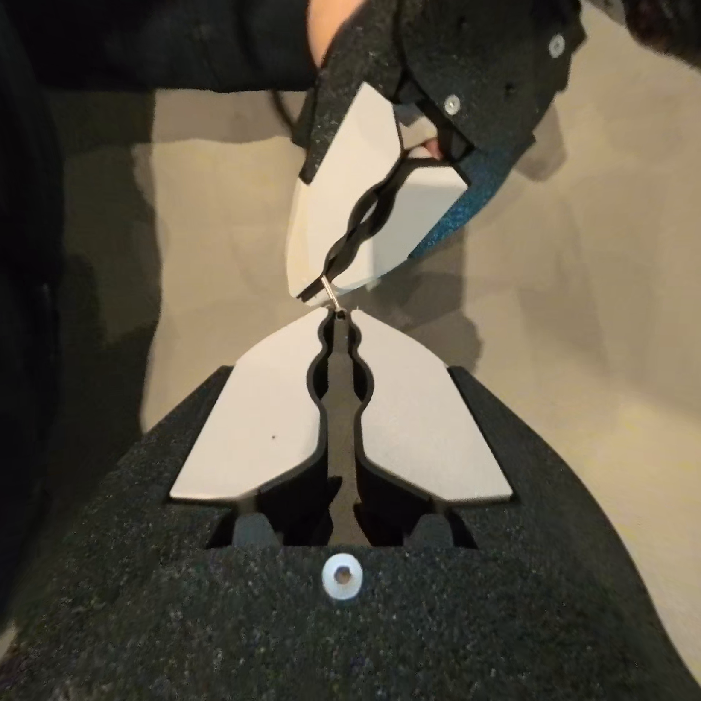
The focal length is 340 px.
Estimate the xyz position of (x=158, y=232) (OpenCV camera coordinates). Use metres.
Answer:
(-0.121, -0.074, 0.212)

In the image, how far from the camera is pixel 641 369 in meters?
0.203

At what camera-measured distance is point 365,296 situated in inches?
8.20

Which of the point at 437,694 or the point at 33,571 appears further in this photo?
the point at 33,571

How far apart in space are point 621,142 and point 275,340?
24.8cm

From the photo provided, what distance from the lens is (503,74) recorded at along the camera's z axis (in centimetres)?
12.6

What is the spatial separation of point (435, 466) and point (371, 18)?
141 millimetres

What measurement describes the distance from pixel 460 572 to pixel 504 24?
164 millimetres

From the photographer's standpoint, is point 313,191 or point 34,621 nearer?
point 34,621

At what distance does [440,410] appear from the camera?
8.2 centimetres

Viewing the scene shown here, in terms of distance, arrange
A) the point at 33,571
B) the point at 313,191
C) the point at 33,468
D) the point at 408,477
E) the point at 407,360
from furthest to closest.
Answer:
1. the point at 33,571
2. the point at 33,468
3. the point at 313,191
4. the point at 407,360
5. the point at 408,477

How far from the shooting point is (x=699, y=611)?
0.641 feet

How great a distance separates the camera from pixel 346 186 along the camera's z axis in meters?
0.141

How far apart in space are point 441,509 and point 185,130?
258mm

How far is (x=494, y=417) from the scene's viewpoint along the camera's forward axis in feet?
0.263

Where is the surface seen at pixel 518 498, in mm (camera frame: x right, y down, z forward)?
(31, 27, 64)

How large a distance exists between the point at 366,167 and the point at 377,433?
0.112 meters

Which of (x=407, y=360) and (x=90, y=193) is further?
(x=90, y=193)

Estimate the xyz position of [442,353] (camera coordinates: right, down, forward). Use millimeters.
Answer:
(54, 2, 206)

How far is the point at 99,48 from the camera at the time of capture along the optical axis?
0.623 ft

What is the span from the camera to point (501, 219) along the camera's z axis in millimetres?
209

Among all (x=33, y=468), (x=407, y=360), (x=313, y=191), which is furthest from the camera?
(x=33, y=468)

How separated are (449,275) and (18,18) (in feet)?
0.900
